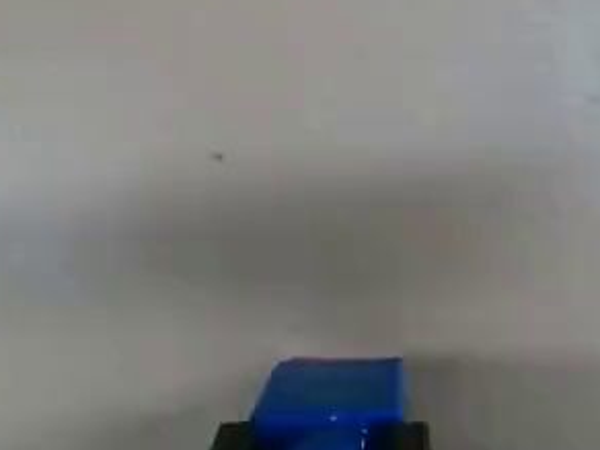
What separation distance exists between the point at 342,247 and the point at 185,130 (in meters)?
0.05

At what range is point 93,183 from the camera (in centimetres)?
20.6

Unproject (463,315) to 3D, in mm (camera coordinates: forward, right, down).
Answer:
(190, 39, 22)

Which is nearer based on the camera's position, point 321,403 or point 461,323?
point 321,403

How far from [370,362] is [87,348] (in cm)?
7.3

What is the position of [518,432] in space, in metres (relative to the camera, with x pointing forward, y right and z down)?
(0.190, 0.053, 0.050)

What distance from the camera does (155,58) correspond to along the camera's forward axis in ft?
0.65

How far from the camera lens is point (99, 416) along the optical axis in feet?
0.70

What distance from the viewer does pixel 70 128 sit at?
0.675 ft

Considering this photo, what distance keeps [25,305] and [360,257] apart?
3.48 inches

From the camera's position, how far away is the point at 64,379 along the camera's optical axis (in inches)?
8.41

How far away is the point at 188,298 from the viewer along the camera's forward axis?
204 mm

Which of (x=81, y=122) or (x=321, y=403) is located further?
(x=81, y=122)

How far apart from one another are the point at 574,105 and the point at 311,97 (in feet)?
0.20

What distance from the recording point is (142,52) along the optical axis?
200 mm

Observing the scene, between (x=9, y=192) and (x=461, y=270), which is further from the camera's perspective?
(x=9, y=192)

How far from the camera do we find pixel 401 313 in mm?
193
